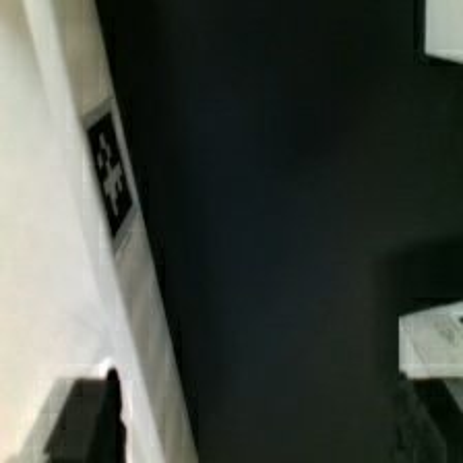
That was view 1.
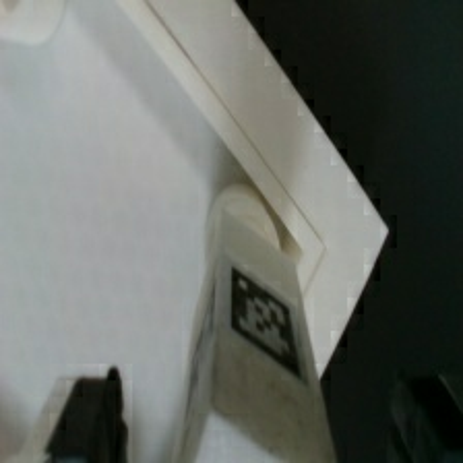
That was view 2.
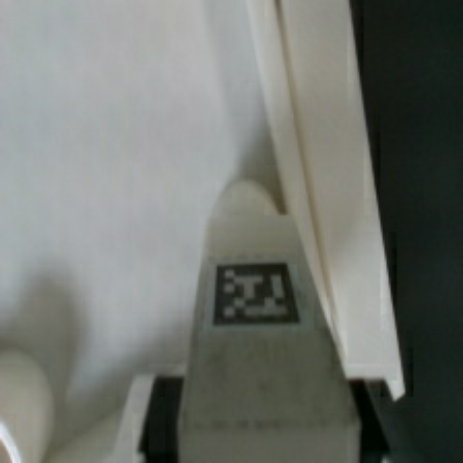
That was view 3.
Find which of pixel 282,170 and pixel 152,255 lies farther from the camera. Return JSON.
{"estimate": "pixel 152,255"}
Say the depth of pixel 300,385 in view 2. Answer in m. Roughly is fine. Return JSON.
{"estimate_m": 0.09}
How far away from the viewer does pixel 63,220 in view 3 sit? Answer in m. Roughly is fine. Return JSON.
{"estimate_m": 0.14}
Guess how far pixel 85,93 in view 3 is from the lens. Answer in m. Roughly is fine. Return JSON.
{"estimate_m": 0.13}
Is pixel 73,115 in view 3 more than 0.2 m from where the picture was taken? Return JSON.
{"estimate": false}
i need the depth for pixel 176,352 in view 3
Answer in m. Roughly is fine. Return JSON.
{"estimate_m": 0.15}
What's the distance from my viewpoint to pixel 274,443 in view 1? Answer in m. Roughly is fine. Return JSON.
{"estimate_m": 0.15}
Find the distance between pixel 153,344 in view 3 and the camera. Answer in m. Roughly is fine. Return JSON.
{"estimate_m": 0.15}
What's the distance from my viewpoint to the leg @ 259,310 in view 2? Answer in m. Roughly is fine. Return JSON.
{"estimate_m": 0.10}
